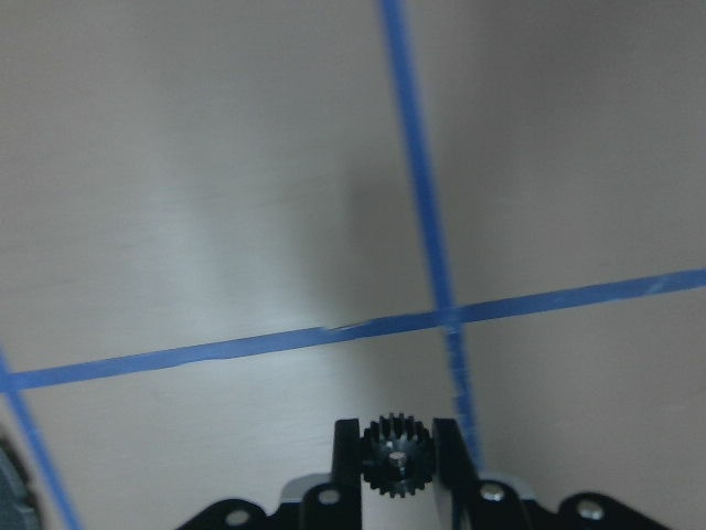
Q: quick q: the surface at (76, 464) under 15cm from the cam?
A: no
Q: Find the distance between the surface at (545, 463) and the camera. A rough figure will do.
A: 29cm
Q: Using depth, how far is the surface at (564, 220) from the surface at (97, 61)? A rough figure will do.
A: 23cm
